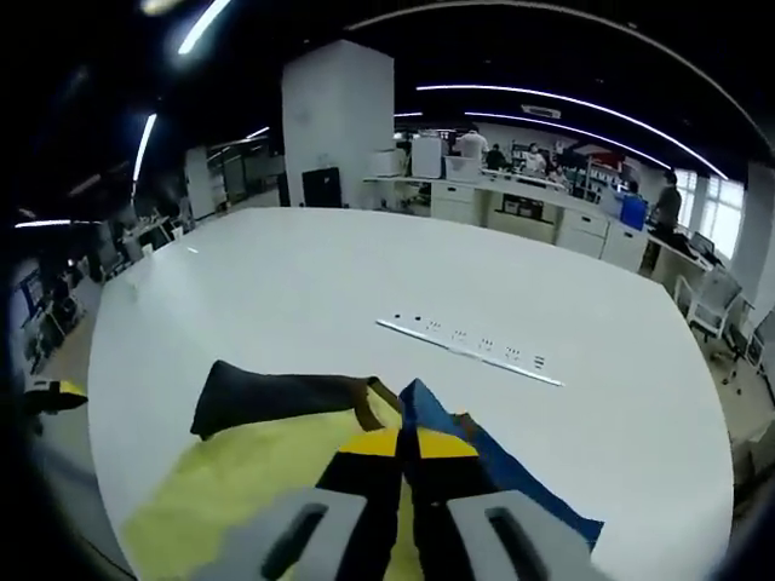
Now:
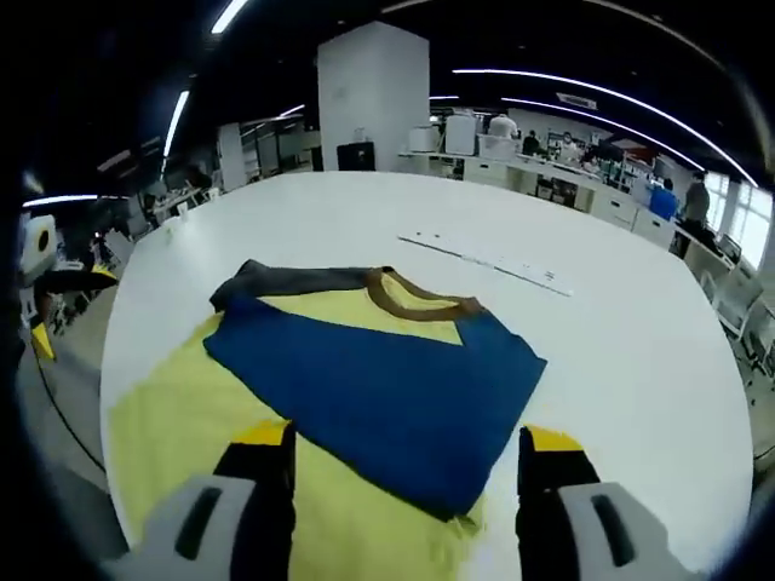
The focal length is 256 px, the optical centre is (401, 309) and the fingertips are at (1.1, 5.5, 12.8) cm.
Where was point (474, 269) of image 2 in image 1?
[461, 364]
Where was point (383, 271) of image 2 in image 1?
[368, 384]
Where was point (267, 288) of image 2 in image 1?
[247, 413]
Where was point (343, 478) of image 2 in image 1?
out of view
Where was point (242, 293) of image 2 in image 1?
[223, 423]
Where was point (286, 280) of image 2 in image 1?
[266, 399]
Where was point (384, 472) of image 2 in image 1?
out of view
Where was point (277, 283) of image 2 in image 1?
[257, 405]
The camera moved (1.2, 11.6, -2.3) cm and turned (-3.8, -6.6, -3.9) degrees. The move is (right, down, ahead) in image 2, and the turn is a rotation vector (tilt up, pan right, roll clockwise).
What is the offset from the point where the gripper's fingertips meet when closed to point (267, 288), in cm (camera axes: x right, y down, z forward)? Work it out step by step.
Same point in image 1: (247, 413)
Lens distortion: too large to triangulate
Depth ≈ 28.4 cm
Right of the camera ≈ -16.6 cm
Down from the camera ≈ -2.6 cm
From the fingertips = (right, down, depth) - fingertips = (-16.6, -2.6, 28.4) - (1.1, 5.5, 12.8) = (-17.7, -8.1, 15.6) cm
Would the fingertips close on that exact spot? no
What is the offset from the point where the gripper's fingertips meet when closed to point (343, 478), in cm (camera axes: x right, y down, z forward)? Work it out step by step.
Same point in image 1: out of view, so can't triangulate
Depth ≈ 13.7 cm
Right of the camera ≈ -3.8 cm
Down from the camera ≈ 11.0 cm
From the fingertips = (right, down, depth) - fingertips = (-3.8, 11.0, 13.7) - (1.1, 5.5, 12.8) = (-4.9, 5.5, 0.9) cm
Would the fingertips close on that exact spot? no
